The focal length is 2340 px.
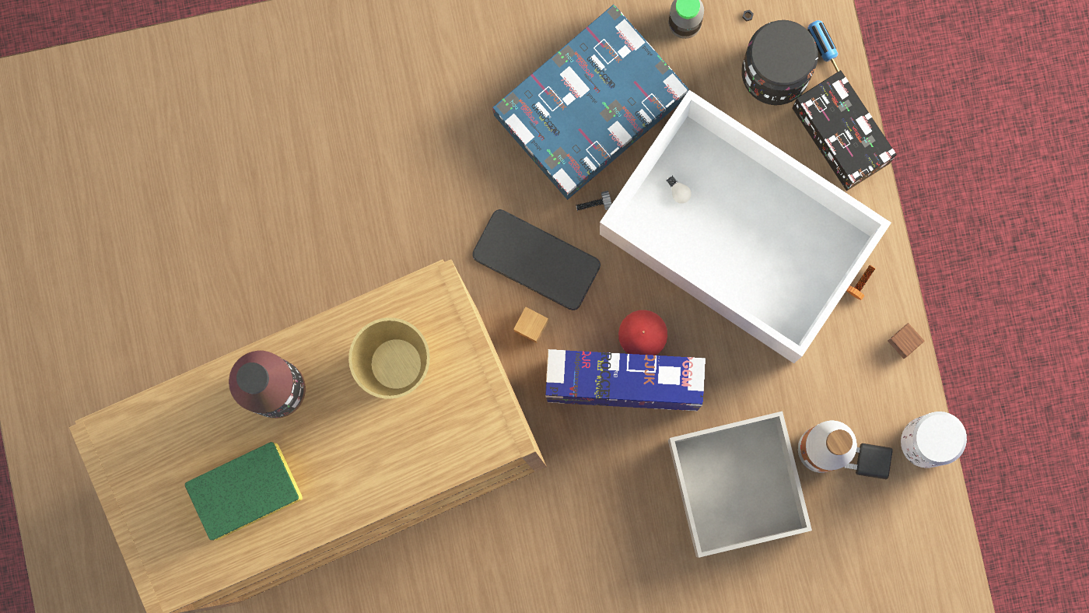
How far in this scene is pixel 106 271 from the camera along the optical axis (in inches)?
119.66

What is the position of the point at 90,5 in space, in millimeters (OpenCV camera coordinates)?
(-756, -502, 3902)

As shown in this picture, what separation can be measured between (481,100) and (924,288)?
1.07 m

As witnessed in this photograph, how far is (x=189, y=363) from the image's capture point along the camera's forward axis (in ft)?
9.93

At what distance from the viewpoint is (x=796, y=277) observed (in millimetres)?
3016

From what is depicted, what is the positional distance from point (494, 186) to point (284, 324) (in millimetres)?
325

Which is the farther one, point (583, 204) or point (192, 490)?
point (583, 204)

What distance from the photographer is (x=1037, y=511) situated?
3.79 meters

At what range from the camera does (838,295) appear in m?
2.90

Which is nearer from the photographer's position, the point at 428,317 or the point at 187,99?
the point at 428,317

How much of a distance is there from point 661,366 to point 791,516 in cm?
29.0

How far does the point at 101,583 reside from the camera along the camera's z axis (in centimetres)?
300.0

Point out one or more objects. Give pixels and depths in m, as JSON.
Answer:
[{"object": "box", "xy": [625, 380], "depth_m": 2.856}, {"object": "jar", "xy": [779, 62], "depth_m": 2.917}]

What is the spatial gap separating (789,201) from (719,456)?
342 mm

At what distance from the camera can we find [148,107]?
3.06 m

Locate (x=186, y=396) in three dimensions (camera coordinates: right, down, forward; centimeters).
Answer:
(-37.4, 9.4, 244.8)

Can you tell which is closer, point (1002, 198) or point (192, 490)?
point (192, 490)

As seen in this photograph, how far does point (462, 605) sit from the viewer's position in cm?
298.8
